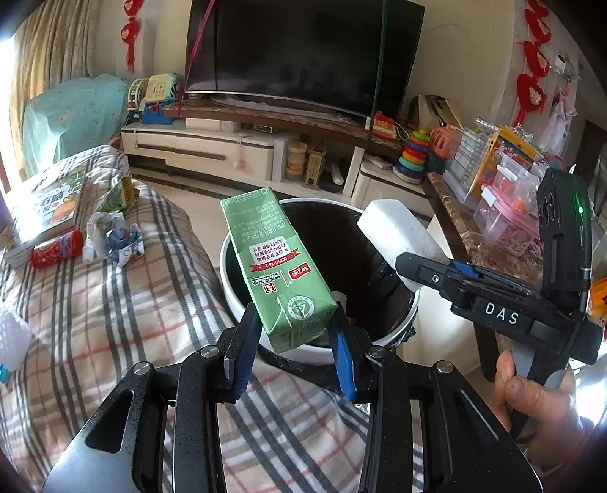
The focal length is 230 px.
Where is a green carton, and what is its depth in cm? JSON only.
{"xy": [294, 302], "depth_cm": 9.8}
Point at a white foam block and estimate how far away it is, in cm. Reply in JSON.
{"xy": [395, 231], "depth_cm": 17.1}
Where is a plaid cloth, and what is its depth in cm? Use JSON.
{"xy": [98, 319], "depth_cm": 15.4}
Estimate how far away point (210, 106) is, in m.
1.005
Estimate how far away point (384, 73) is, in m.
0.754
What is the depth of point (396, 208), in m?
0.189
